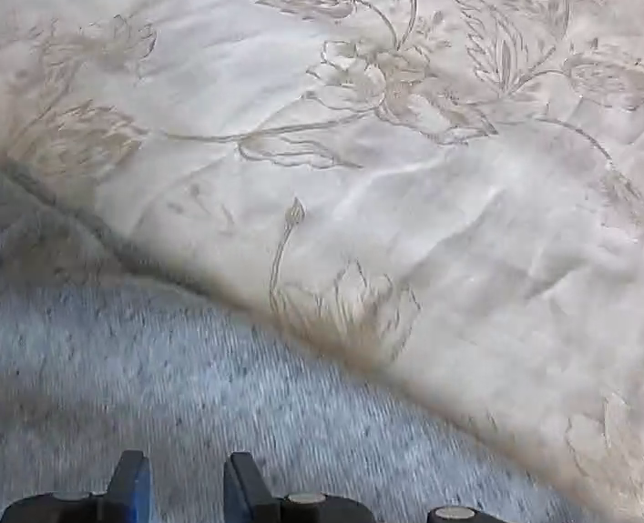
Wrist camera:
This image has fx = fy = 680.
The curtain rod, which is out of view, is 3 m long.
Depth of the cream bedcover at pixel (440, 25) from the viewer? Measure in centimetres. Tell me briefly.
Maybe 36.5 centimetres.

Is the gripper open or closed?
Open.

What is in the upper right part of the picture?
Cream fabric with a floral pattern.

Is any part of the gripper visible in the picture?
Yes, at the bottom edge.

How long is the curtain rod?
3 m.

